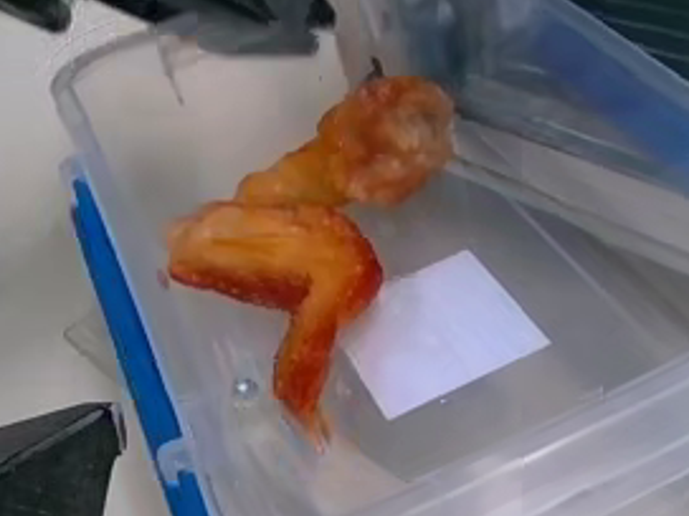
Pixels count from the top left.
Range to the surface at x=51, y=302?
Approx. 40.6 cm
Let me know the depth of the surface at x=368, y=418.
Approx. 29.8 cm
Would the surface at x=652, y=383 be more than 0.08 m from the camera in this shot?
Yes
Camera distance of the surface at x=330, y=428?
Approx. 29.8 cm
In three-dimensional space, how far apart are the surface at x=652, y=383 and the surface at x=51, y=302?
Approx. 28.1 cm
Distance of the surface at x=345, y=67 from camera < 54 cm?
Yes
